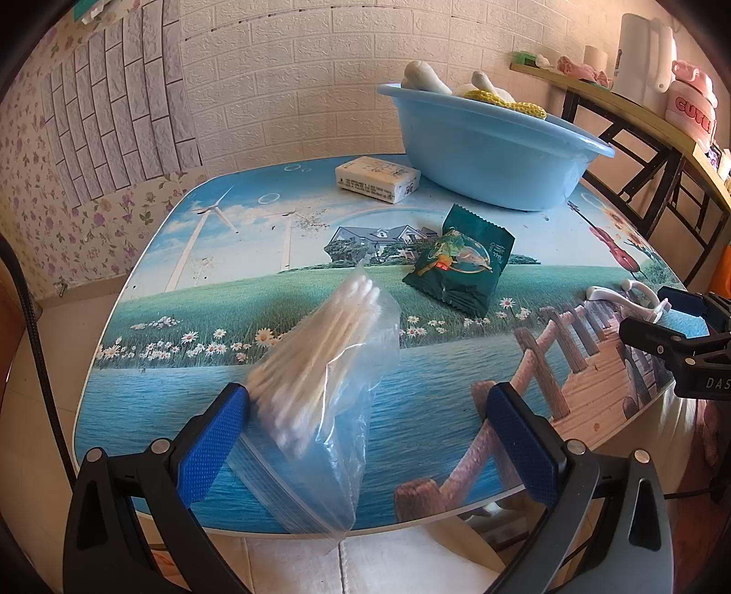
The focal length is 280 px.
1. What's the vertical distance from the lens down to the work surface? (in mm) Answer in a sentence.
The lens's height over the work surface is 112 millimeters.
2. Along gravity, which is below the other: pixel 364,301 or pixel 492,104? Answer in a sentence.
The one that's lower is pixel 364,301.
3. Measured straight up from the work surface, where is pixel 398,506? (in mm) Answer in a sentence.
Measured up from the work surface, pixel 398,506 is at 0 millimeters.
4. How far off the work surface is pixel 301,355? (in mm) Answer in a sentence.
Relative to the work surface, the height of pixel 301,355 is 18 millimeters.
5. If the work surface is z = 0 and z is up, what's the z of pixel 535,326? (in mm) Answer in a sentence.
Measured up from the work surface, pixel 535,326 is at 0 millimeters.
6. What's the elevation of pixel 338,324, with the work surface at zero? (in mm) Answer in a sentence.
Pixel 338,324 is 22 millimeters above the work surface.
